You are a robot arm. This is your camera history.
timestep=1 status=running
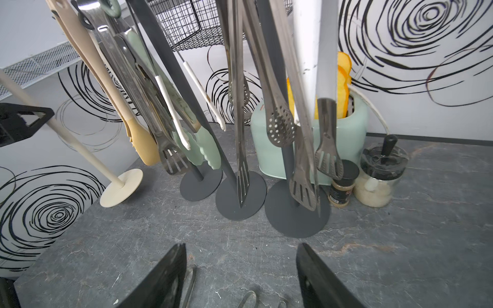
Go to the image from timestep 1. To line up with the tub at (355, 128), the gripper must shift right.
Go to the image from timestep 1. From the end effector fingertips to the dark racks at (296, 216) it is 31.3 centimeters.
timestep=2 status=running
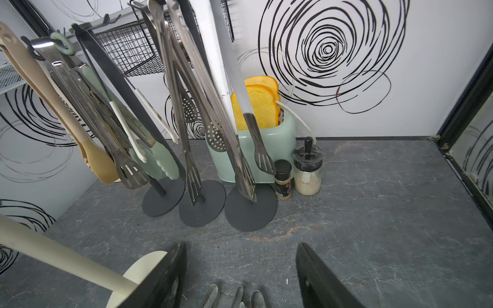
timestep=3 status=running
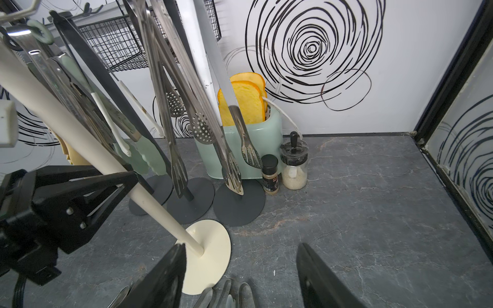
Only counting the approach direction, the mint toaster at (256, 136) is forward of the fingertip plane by 30.2 centimeters.
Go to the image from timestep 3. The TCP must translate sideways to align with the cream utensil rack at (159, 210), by 12.3 centimeters left.
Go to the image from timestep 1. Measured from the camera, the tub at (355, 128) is 29.1 centimeters away.
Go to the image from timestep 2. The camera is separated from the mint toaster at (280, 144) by 38.4 centimeters.
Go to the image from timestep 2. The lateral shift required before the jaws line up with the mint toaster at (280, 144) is 8.3 centimeters right.
